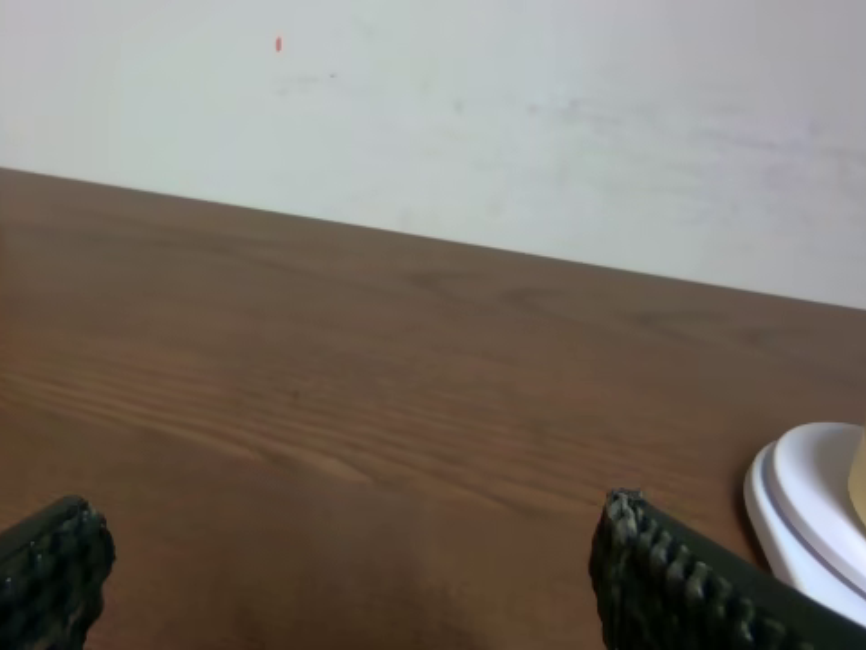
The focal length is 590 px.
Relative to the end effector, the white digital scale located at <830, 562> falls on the right.
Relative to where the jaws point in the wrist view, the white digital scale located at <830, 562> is 6 in down.
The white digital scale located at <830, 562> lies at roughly 11 in from the camera.
